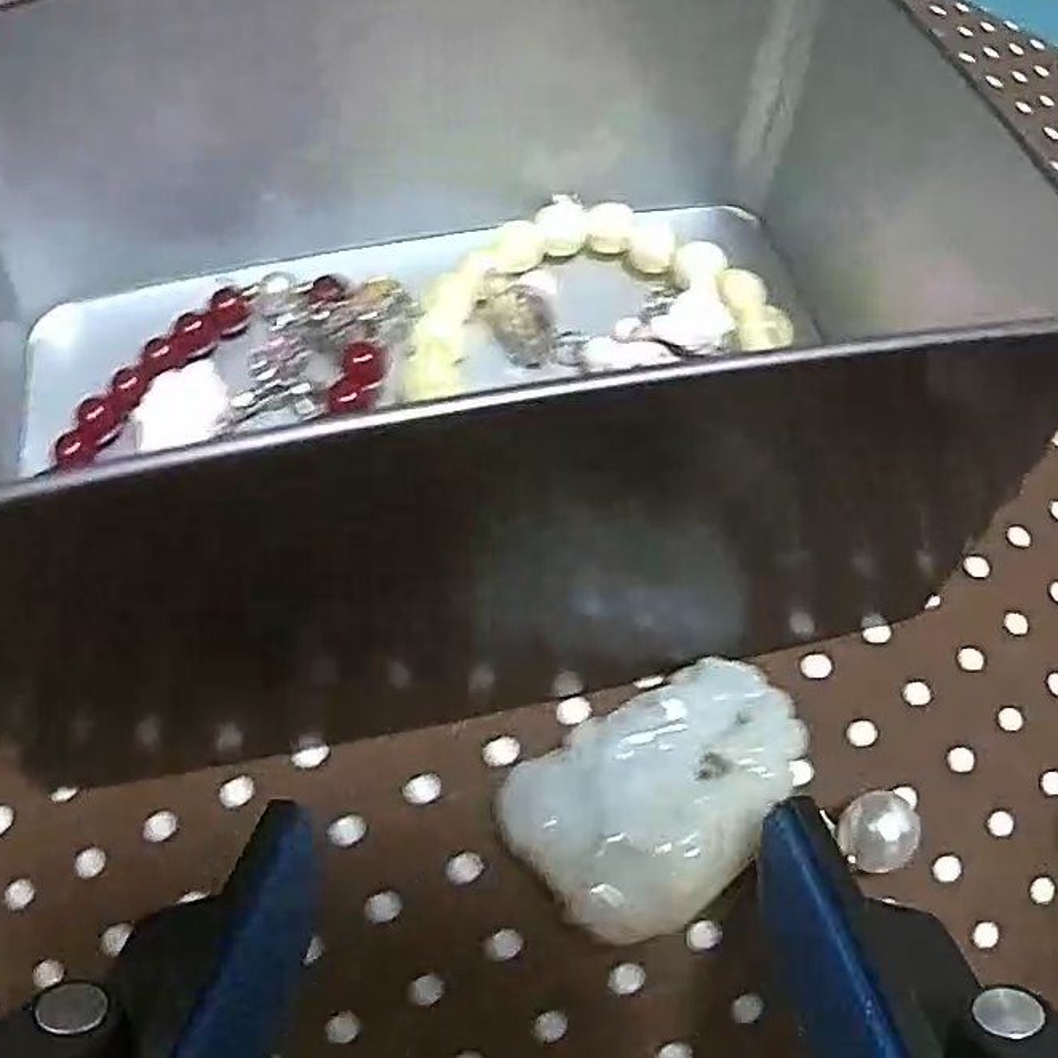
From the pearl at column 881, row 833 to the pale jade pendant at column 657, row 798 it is 0.032 m.
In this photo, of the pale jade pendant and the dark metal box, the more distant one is the pale jade pendant.
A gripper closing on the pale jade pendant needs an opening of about 0.029 m.
